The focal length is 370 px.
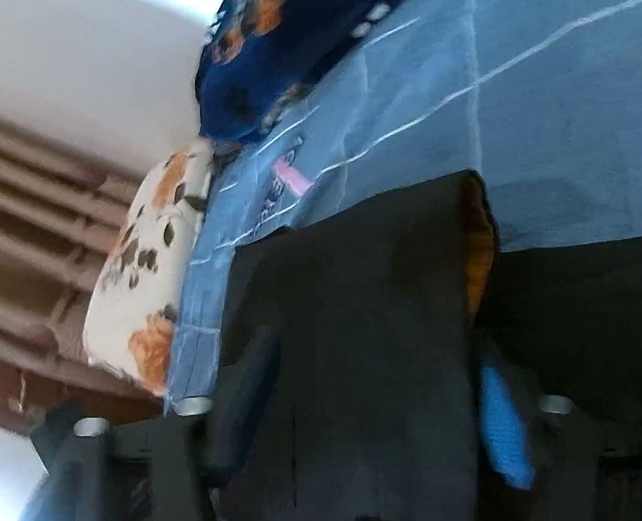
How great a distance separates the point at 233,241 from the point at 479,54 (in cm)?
39.8

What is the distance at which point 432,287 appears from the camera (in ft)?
0.399

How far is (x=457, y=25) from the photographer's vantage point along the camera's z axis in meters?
0.198

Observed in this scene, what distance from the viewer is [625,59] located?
95mm

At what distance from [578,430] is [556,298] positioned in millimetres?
57

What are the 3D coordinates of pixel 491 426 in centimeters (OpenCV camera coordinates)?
(4.2, 4.3, 8.1)

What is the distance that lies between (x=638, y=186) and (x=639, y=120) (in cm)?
2.8

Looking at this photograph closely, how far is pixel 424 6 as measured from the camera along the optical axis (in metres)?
0.241

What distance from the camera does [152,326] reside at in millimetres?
738

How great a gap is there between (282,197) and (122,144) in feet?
2.913

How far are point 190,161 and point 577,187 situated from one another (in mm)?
815

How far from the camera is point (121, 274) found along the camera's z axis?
0.840m

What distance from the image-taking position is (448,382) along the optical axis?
10.7cm

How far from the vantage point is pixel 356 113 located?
0.930 ft

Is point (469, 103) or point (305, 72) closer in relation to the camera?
point (469, 103)

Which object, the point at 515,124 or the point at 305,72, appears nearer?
the point at 515,124

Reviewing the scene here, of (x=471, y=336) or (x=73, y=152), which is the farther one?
(x=73, y=152)

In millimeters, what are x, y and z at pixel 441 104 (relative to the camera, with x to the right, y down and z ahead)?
(69, -92, 195)

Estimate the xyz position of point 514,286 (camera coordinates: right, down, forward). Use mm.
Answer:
(70, 10, 121)

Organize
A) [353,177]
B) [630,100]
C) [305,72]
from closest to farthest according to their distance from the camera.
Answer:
[630,100]
[353,177]
[305,72]

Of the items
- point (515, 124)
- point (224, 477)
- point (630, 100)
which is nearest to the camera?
point (224, 477)

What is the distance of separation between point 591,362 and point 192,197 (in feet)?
2.608

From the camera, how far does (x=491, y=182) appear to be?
15.0 cm
